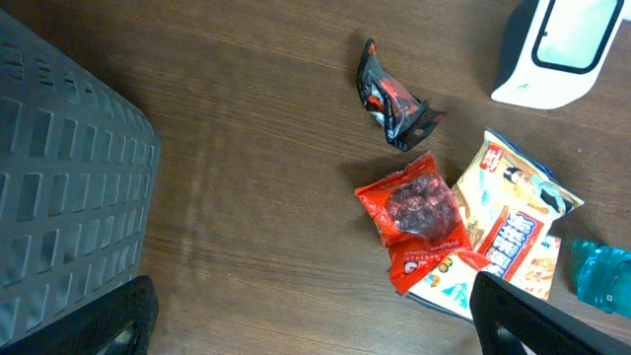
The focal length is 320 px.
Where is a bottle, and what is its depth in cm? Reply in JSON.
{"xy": [603, 275], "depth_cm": 37.5}
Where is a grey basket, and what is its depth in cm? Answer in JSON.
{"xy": [80, 141], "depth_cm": 21.6}
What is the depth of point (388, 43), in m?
0.406
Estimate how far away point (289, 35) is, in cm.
40.2
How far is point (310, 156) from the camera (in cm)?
40.1
